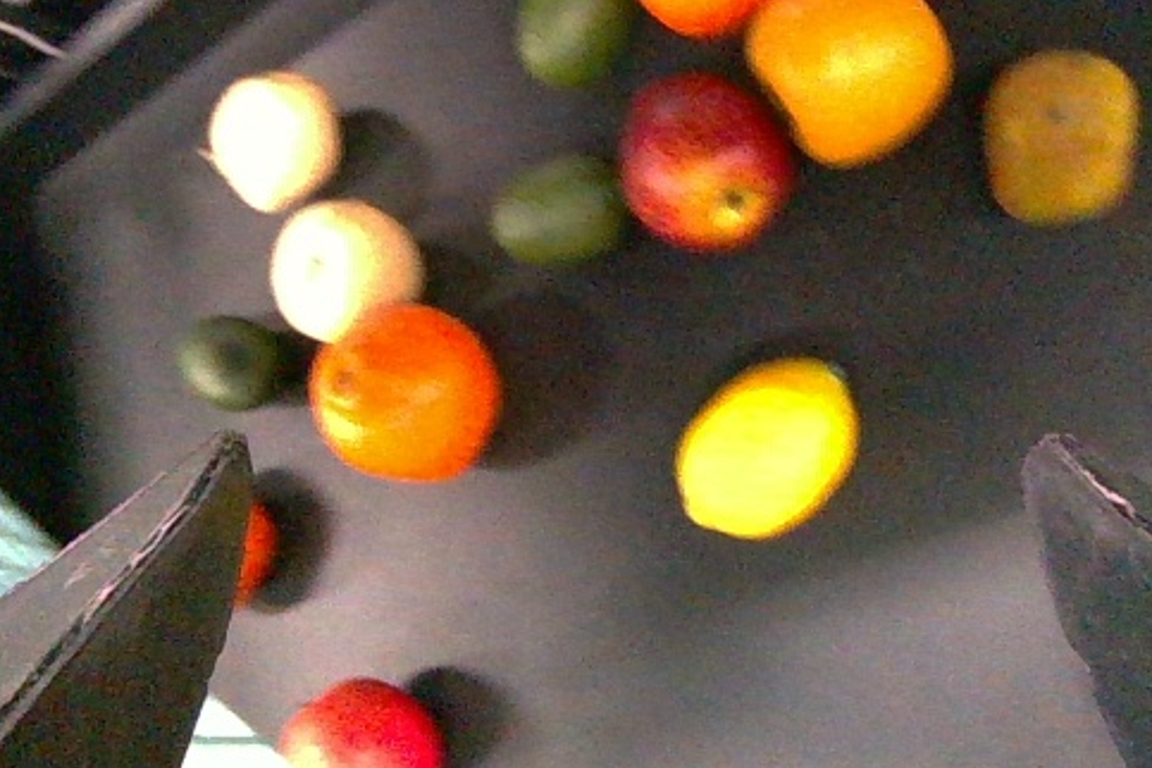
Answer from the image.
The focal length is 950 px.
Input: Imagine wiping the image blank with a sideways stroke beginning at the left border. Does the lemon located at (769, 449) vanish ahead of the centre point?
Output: No
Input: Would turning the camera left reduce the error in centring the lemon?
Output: No
